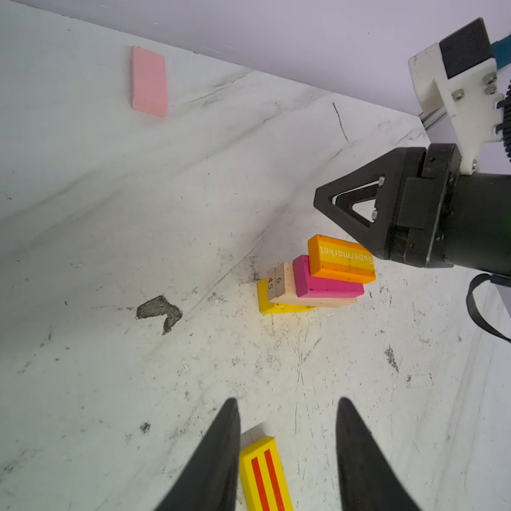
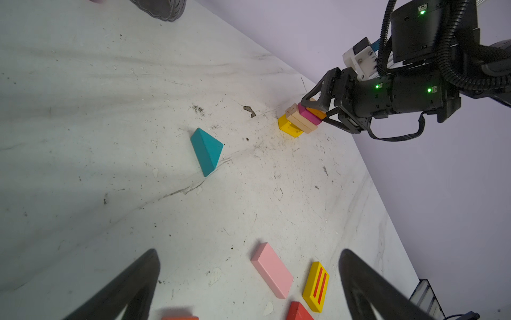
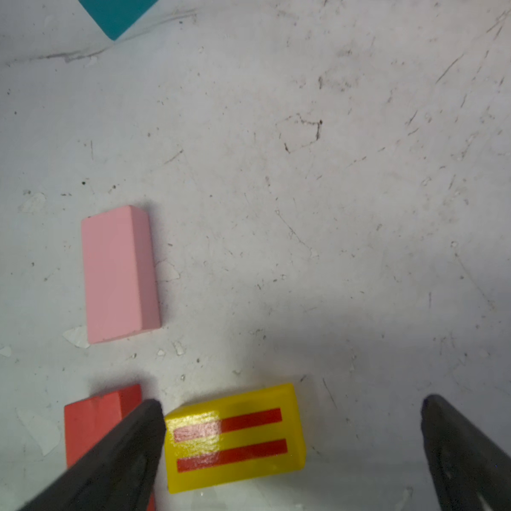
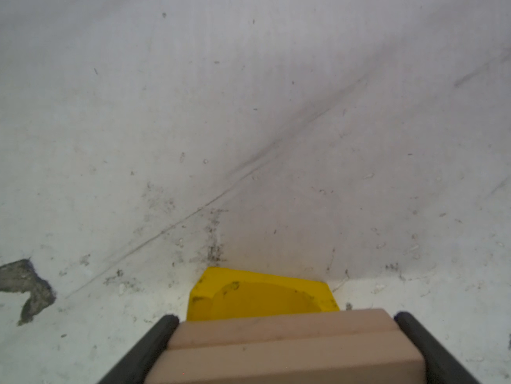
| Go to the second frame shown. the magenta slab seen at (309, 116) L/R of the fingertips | right |
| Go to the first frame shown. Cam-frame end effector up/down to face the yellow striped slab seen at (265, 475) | down |
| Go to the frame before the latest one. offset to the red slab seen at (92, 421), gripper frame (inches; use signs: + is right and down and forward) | [-3, 1, 1] |
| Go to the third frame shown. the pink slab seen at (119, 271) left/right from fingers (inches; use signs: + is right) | -3 |
